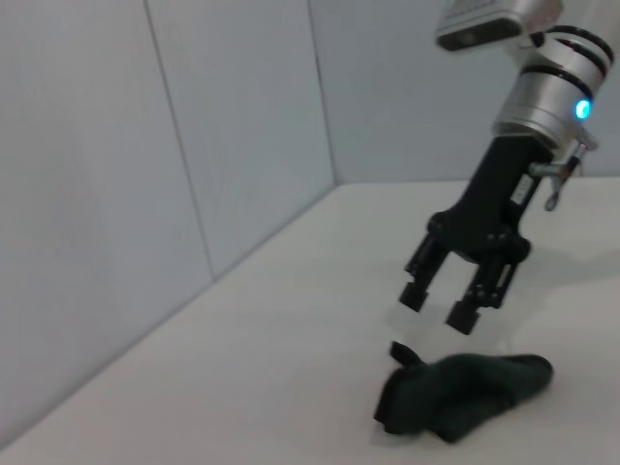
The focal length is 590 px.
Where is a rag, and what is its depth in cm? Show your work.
Pixel: (465, 392)
Endpoints: (459, 440), (467, 354)
Size in pixels = √((467 - 459)² + (440 - 354)²) = 86 px
Real size ≈ 5.9 cm
Distance from the camera = focal length × real size / size in pixels = 590 × 5.9 / 86 = 40.5 cm
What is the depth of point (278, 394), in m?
0.494
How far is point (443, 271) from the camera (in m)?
0.663
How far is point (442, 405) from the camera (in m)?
0.410
